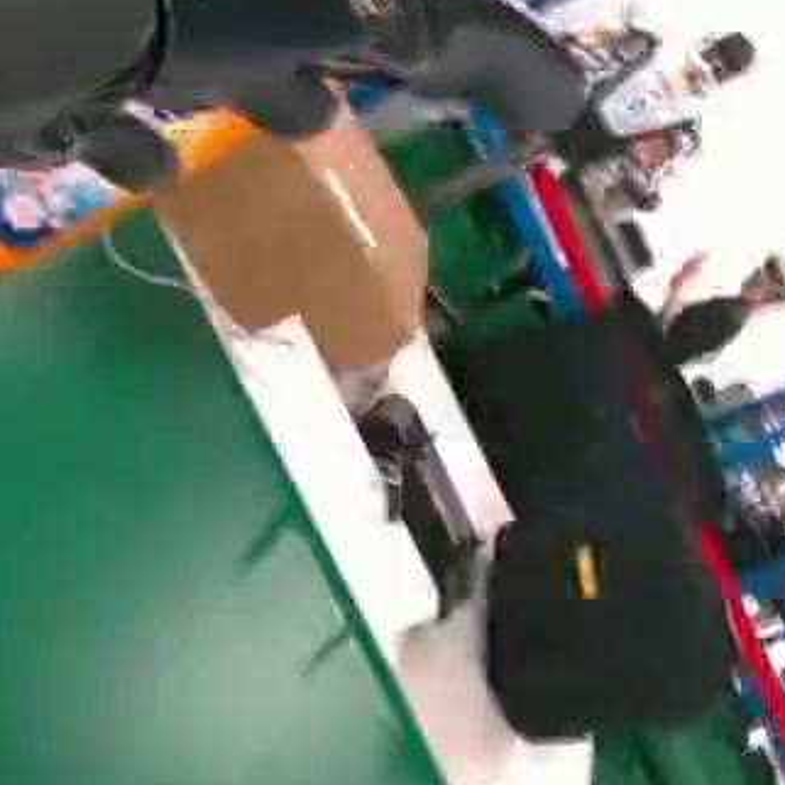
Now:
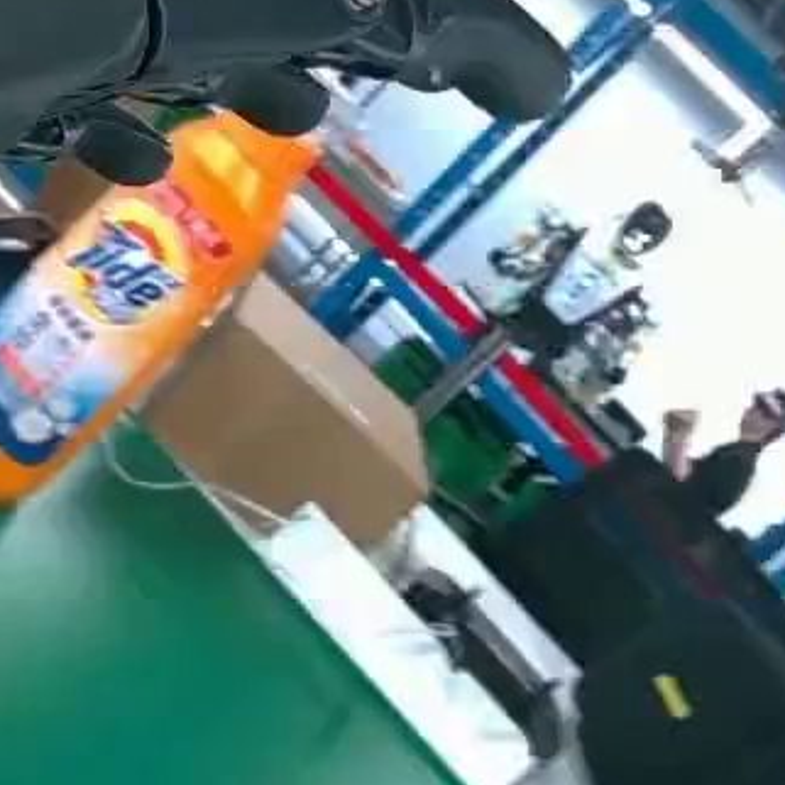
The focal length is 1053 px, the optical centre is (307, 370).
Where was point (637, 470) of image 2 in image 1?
[625, 321]
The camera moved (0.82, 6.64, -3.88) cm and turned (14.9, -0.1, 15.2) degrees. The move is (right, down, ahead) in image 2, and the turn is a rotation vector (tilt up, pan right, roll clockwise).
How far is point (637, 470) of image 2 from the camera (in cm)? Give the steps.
Same point in image 1: (625, 321)
Lens distortion: small
Corrected for the turn = (625, 321) rotated by (-14.9, 0.1, -15.2) degrees = (643, 511)
Shift in y = 511 − 470 = 41 px
Pixels from centre = 511 − 370 = 141 px
Depth = (focal length × move down − pixels from centre × move ahead) ÷ shift = (1053 × 6.64 − 141 × (-3.88)) ÷ 41 = (6991.92 − (-547.08)) ÷ 41 = 7539 ÷ 41 = 183.9 cm
